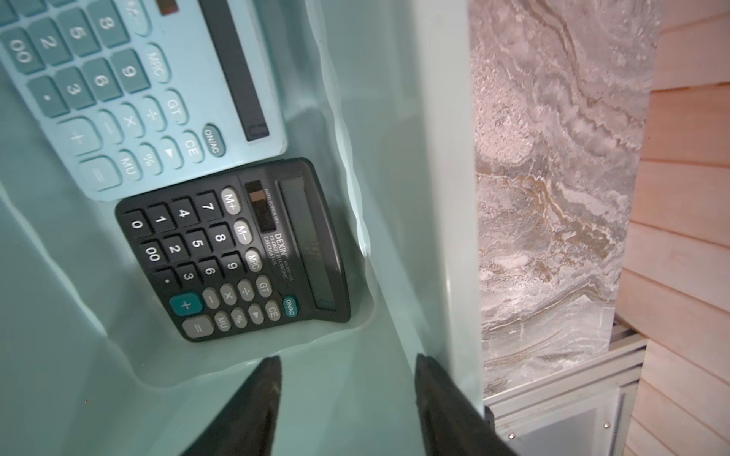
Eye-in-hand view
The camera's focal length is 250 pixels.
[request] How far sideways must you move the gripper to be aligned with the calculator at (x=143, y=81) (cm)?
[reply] About 11.4cm left.
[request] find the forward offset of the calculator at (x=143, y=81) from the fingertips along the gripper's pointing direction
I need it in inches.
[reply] 3.7in.
